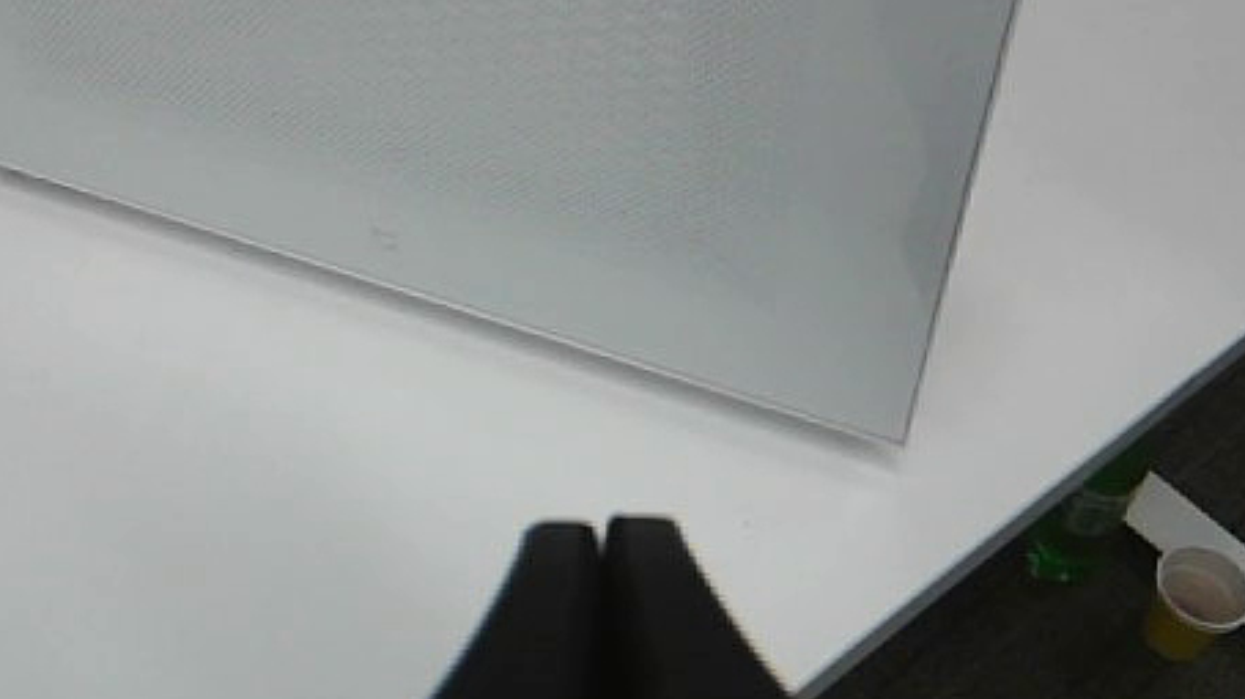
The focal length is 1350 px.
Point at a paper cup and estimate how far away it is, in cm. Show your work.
Position in the image: (1199, 585)
Endpoints: (1187, 660), (1212, 550)
Apparent size = √((1212 − 1187)² + (660 − 550)²) = 113 px
Physical size ≈ 9.5 cm
Depth = focal length × physical size / apparent size = 1350 × 9.5 / 113 = 113.5 cm
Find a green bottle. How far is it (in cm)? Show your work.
Position in the image: (1073, 535)
Endpoints: (1032, 576), (1142, 481)
Apparent size = √((1142 − 1032)² + (576 − 481)²) = 145 px
Physical size ≈ 13.4 cm
Depth = focal length × physical size / apparent size = 1350 × 13.4 / 145 = 124.8 cm
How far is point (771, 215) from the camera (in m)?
0.347
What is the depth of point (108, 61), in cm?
42.0
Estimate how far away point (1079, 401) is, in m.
0.435
